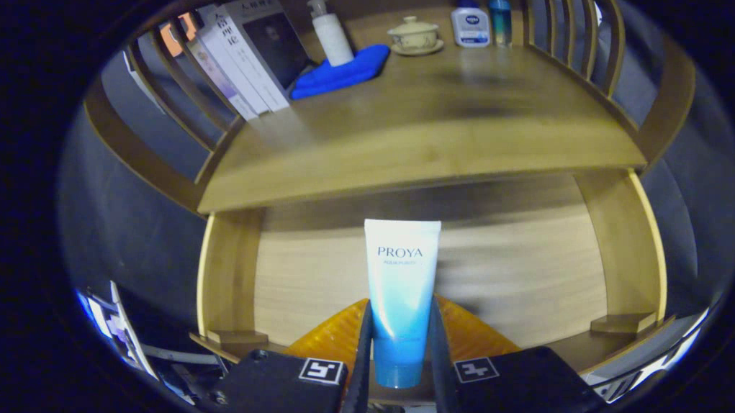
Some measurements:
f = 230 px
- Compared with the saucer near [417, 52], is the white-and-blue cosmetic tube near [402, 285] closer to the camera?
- yes
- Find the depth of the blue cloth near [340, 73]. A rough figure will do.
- 28 cm
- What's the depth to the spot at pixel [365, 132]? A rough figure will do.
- 21 cm
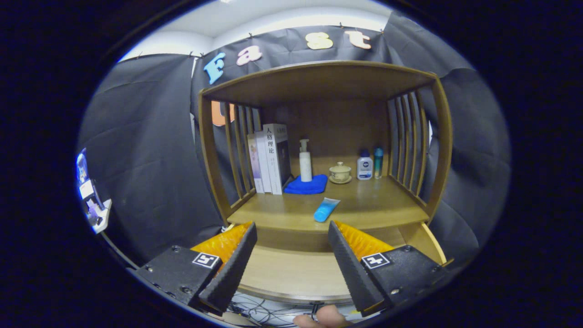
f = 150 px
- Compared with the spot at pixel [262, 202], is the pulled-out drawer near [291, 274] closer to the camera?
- yes
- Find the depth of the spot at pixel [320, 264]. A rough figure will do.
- 28 cm
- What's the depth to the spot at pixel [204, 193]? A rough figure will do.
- 108 cm
